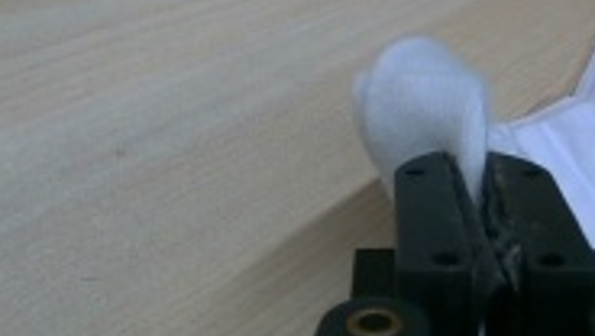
Give me the depth of the surface at (454, 14).
Answer:
Relative to the camera, the surface at (454, 14) sits at a depth of 23.5 centimetres.
Give me the range from the camera to the surface at (554, 108).
Answer:
The camera's distance to the surface at (554, 108) comes out to 23.4 centimetres.
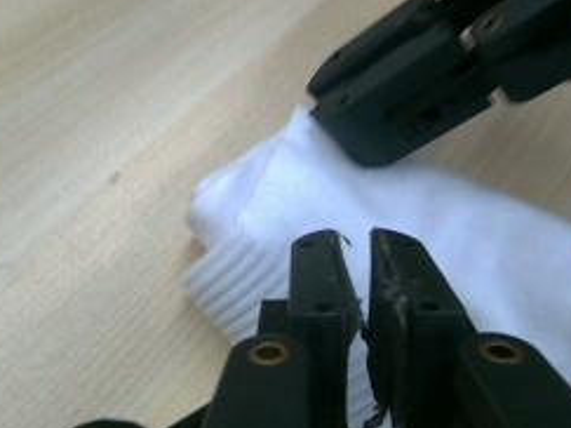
Give me the depth of the surface at (99, 391).
Answer:
Relative to the camera, the surface at (99, 391) sits at a depth of 13.7 centimetres.
Give me the range from the camera to the surface at (57, 264).
Answer:
The camera's distance to the surface at (57, 264) comes out to 14.5 centimetres.
